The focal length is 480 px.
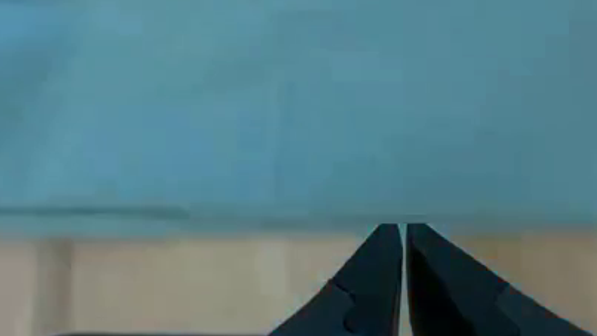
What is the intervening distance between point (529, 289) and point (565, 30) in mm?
79

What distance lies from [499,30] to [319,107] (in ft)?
0.201

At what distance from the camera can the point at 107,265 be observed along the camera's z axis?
0.561 feet

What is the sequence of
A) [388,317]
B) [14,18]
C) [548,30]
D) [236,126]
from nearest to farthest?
[388,317] < [548,30] < [236,126] < [14,18]

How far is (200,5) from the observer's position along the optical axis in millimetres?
171

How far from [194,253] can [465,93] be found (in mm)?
101

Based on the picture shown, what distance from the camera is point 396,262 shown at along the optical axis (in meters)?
0.080

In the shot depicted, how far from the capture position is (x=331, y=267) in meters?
0.151

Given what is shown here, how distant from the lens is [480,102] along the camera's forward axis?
14.0 centimetres

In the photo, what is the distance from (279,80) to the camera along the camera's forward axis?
159 mm

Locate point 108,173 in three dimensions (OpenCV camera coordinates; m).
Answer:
(-0.064, 0.002, 0.173)

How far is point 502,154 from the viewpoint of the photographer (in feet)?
0.449

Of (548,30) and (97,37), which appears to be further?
(97,37)

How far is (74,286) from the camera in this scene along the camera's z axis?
6.83 inches

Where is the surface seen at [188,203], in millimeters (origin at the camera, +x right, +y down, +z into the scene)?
(-36, 12, 164)

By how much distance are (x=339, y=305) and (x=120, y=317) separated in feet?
0.411

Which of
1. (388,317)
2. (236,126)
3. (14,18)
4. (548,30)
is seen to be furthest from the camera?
(14,18)

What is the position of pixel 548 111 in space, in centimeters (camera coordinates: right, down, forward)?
(7.5, -1.7, 13.4)

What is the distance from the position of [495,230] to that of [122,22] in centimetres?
14.7

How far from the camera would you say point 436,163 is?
142 millimetres

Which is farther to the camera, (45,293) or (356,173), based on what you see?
(45,293)

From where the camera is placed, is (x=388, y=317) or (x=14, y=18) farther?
(x=14, y=18)

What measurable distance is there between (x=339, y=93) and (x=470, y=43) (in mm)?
44
